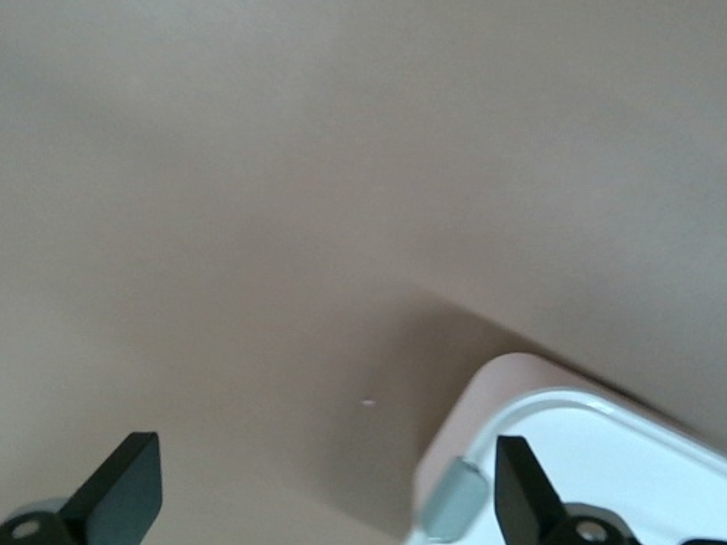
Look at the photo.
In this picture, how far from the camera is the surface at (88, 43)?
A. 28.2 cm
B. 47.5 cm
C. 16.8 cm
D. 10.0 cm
B
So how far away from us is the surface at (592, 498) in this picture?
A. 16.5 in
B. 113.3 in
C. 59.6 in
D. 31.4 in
A
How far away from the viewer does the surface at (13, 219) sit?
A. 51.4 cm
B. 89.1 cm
A
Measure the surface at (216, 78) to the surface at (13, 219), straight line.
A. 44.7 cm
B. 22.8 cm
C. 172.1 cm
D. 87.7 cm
B
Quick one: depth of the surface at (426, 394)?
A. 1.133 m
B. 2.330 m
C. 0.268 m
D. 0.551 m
D
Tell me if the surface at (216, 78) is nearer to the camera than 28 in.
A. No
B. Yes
B
